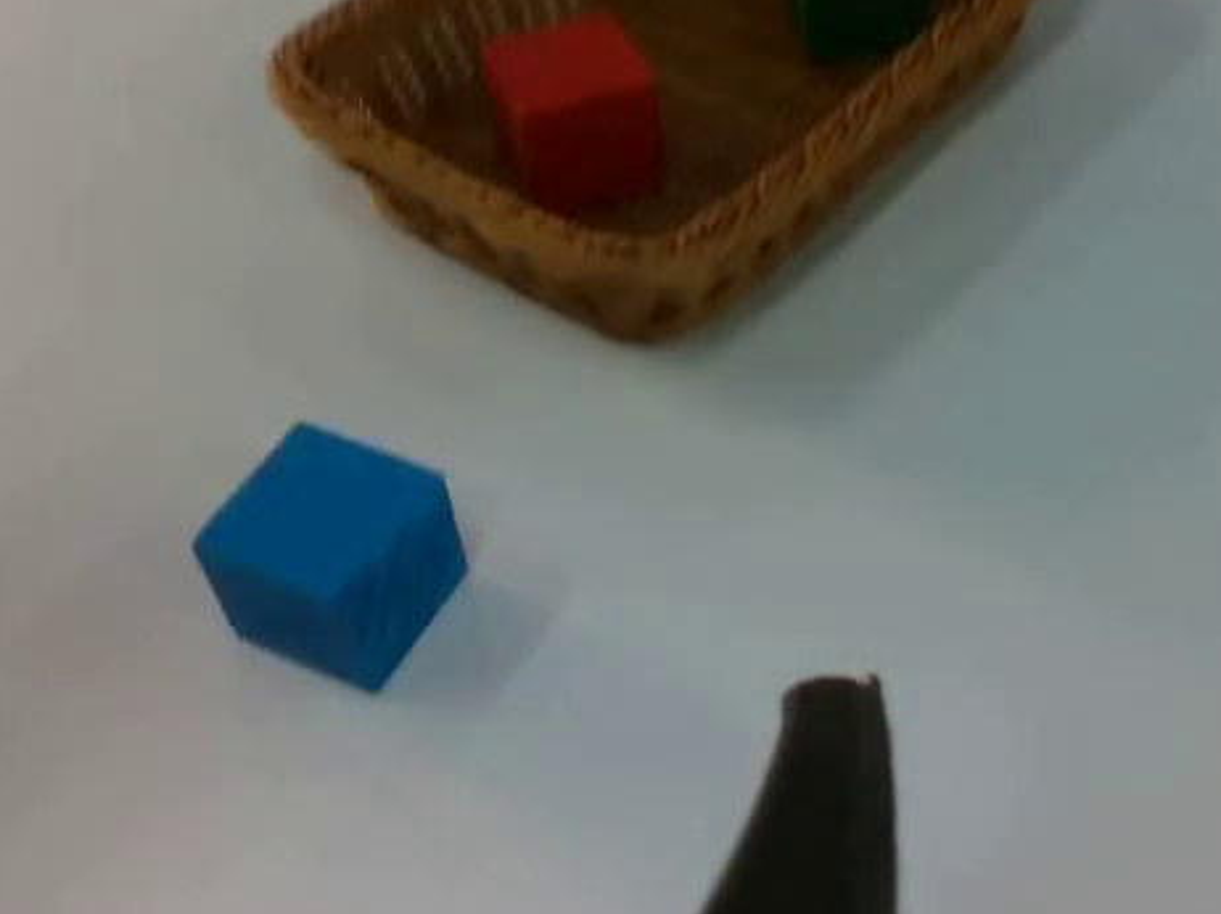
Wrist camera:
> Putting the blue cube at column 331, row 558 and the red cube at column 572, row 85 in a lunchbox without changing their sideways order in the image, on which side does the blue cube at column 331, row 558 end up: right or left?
left
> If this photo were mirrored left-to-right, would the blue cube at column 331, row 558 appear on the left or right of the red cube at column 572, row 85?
right
